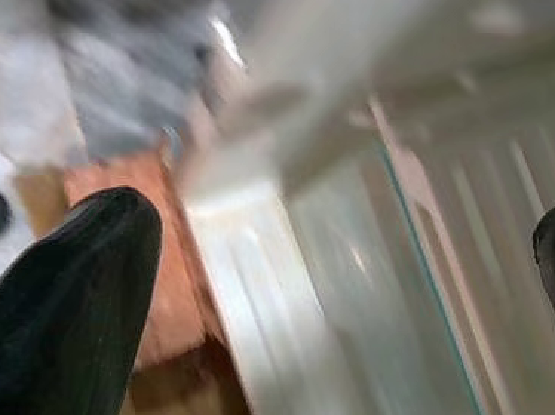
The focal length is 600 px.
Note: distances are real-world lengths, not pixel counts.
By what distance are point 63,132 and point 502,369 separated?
57.3cm

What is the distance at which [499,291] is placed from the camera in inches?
10.61

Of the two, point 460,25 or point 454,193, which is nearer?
point 460,25

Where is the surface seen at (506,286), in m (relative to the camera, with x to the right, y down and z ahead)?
(0.104, 0.036, 0.270)

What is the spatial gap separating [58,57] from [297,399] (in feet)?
1.57

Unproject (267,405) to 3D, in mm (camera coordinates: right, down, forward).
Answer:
(-7, 157, 484)

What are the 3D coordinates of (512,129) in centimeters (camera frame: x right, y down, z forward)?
(11.2, -3.7, 28.2)

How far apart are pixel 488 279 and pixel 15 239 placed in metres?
0.55

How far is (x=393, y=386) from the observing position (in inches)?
17.12

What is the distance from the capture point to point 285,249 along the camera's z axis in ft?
1.65

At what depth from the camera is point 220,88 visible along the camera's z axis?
249 millimetres

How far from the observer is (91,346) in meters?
0.07

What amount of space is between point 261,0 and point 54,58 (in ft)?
1.95

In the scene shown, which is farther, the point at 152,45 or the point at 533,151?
the point at 152,45

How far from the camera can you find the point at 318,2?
15.2 centimetres

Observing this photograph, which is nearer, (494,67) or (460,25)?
(460,25)

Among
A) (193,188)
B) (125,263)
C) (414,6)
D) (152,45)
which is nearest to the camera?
(125,263)

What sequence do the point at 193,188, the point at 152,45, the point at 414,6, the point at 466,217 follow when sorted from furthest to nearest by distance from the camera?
the point at 152,45 → the point at 193,188 → the point at 466,217 → the point at 414,6

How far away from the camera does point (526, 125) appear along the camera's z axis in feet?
0.93

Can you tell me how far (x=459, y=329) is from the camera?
0.27 meters

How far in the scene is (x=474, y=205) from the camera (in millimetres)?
272

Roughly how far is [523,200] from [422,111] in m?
0.06

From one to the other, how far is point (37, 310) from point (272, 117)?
204 mm
